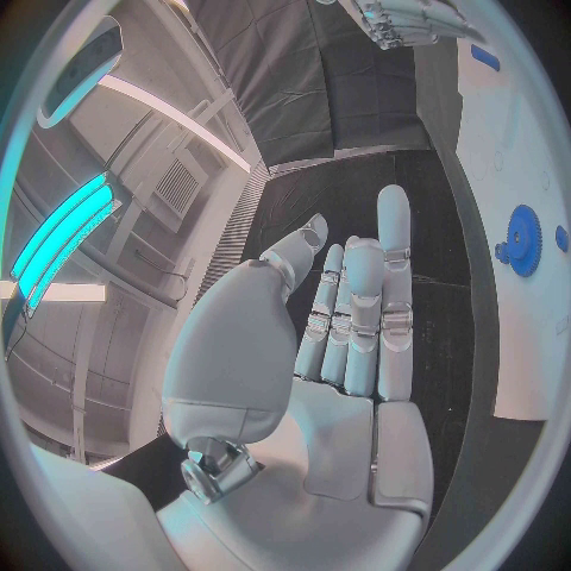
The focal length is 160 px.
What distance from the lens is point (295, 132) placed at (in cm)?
103.0

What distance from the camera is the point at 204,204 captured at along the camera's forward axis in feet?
5.793

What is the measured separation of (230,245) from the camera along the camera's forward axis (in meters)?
1.229

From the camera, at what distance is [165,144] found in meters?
1.014

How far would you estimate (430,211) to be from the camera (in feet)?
2.086

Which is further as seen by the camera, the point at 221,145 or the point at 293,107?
the point at 221,145

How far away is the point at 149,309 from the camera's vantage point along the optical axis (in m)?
1.567

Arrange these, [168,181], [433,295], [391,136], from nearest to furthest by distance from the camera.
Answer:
[433,295] → [391,136] → [168,181]

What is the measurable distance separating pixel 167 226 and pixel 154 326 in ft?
2.997

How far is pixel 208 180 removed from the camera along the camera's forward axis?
5.685 feet

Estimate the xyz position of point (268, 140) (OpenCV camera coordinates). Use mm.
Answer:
(-171, -969, 1131)

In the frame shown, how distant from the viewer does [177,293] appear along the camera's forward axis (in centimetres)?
140.8

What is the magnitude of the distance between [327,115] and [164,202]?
1.628m

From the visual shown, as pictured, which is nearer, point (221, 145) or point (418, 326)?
point (418, 326)

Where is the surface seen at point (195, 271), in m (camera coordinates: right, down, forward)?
(-0.883, -0.113, 1.382)

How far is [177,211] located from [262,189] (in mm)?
966

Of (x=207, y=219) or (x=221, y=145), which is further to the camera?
(x=207, y=219)

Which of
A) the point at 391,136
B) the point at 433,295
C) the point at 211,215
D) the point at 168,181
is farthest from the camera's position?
the point at 211,215

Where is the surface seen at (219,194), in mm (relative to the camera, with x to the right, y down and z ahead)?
(-829, -883, 1710)

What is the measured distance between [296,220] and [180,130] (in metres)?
1.401

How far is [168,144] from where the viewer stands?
1.031 m

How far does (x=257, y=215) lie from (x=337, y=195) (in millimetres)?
603

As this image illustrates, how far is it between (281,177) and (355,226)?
2.539 feet
